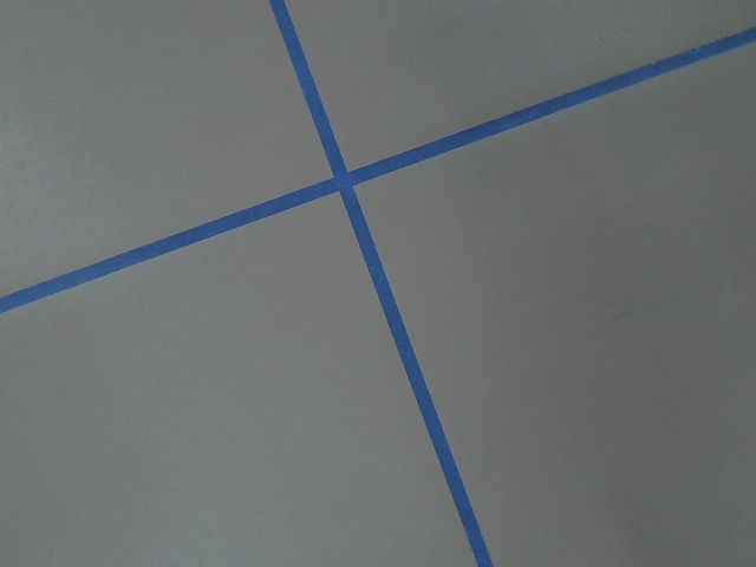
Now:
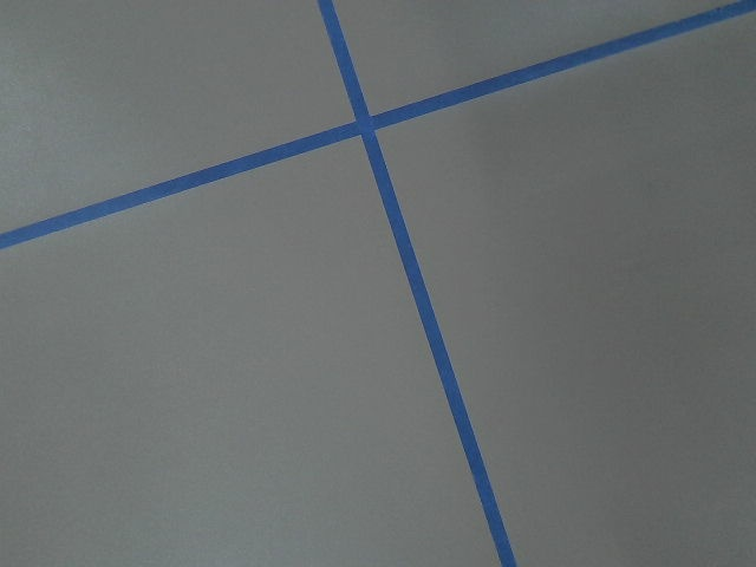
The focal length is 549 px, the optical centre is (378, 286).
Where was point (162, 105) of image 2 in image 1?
[137, 169]
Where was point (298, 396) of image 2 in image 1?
[286, 458]
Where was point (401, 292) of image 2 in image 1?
[386, 348]
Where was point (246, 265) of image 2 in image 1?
[228, 327]
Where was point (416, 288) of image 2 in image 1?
[401, 344]
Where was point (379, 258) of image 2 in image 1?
[363, 314]
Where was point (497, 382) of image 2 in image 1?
[487, 435]
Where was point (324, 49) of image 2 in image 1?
[299, 105]
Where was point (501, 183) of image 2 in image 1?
[482, 234]
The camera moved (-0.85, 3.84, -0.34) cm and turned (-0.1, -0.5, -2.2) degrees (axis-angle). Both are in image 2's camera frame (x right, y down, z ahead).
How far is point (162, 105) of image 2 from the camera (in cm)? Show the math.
Match in image 1: (137, 169)
Lens distortion: small
Corrected for the turn = (137, 169) rotated by (0.1, 0.5, 2.2) degrees = (147, 159)
Shift in y = 159 - 105 = 54 px
Pixels from centre = 159 - 286 = -127 px
Depth = (focal length × move down - pixels from centre × move ahead) / shift = (549 × 3.84 - (-127) × (-0.34)) / 54 = (2108.16 - 43.18) / 54 = 2064.98 / 54 = 38.2 cm
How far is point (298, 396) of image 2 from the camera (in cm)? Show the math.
Match in image 1: (286, 458)
Lens distortion: small
Corrected for the turn = (286, 458) rotated by (0.1, 0.5, 2.2) degrees = (284, 453)
Shift in y = 453 - 396 = 57 px
Pixels from centre = 453 - 286 = 167 px
Depth = (focal length × move down - pixels from centre × move ahead) / shift = (549 × 3.84 - 167 × (-0.34)) / 57 = (2108.16 - (-56.78)) / 57 = 2164.94 / 57 = 38.0 cm
